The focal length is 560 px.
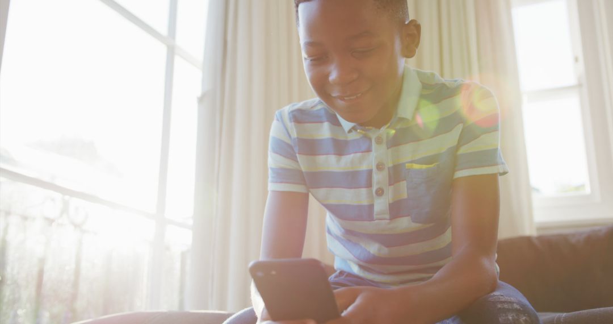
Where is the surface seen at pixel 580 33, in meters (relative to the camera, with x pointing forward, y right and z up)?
(2.85, 1.40, 0.66)

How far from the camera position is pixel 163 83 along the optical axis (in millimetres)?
2576

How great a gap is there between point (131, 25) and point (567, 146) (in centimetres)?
222

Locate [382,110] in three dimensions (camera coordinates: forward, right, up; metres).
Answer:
(1.22, 0.17, 0.11)

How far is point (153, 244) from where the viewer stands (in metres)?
2.42

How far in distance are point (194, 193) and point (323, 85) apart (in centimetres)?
157

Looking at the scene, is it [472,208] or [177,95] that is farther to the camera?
[177,95]

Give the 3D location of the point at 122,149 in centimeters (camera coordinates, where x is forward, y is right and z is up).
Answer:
(229, -75, 5)

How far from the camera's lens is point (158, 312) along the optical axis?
1.50 meters

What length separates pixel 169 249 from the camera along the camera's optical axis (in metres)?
2.55

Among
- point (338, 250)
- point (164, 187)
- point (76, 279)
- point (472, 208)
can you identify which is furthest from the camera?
point (164, 187)

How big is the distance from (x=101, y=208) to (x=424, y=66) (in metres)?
1.66

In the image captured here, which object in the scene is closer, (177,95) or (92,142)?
(92,142)

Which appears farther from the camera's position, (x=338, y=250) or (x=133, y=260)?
(x=133, y=260)

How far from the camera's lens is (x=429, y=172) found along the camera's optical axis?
1112 mm

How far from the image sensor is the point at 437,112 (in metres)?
1.16

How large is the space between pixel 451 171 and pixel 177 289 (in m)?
1.84

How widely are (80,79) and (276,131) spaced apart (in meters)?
1.10

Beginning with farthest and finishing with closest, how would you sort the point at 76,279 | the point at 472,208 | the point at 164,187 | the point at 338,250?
the point at 164,187, the point at 76,279, the point at 338,250, the point at 472,208

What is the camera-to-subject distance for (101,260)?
210cm

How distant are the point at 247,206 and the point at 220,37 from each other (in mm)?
833

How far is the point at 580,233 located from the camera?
7.15 feet

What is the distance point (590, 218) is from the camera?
261 cm
